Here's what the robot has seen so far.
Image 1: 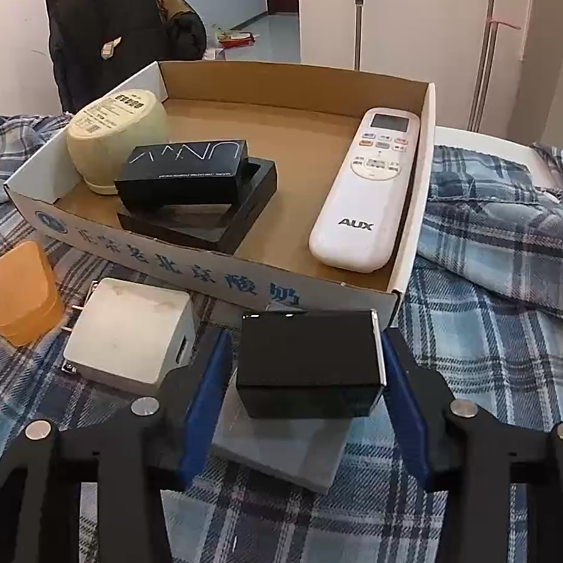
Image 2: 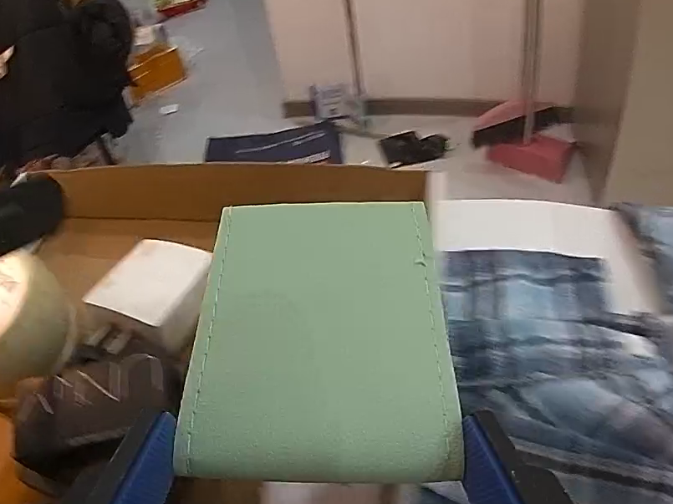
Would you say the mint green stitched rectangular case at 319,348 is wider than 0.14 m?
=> no
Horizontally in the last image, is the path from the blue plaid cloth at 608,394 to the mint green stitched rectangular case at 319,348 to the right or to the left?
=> left
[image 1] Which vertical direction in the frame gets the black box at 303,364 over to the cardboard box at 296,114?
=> up
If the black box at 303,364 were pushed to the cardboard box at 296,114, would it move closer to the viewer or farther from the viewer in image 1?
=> farther
